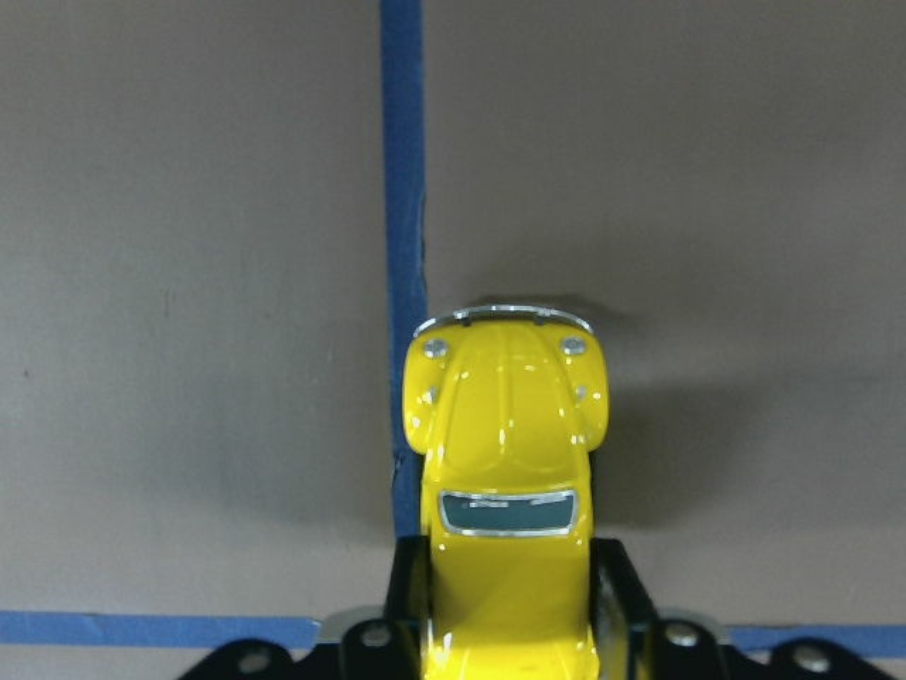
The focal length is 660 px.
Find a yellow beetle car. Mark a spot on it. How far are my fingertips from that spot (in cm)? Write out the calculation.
Where the fingertips would meet: pixel (507, 578), depth ≈ 16.0 cm
Yellow beetle car: pixel (504, 383), depth ≈ 14.0 cm
Ahead = object depth − fingertip depth = 14.0 − 16.0 = -2.0 cm
Right of the fingertips ≈ -0.2 cm
Down from the fingertips ≈ -4.9 cm
Total distance = √(ahead² + right² + down²) = √((-2.0)² + (-0.2)² + (-4.9)²) = 5.3 cm
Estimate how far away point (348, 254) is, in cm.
16.6
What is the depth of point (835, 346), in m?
0.166
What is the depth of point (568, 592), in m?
0.134
